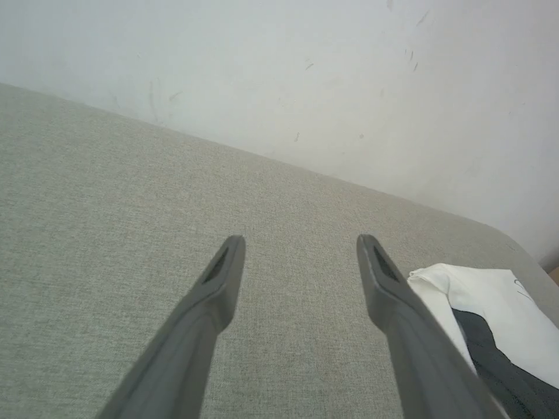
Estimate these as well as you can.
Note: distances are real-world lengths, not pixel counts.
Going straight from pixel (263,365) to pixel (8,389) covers 13.3 cm.
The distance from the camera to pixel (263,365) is 19.4 cm.
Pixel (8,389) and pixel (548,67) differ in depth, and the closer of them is pixel (8,389).
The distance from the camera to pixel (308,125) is 55.7 cm.
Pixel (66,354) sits 16.8 cm from the camera.
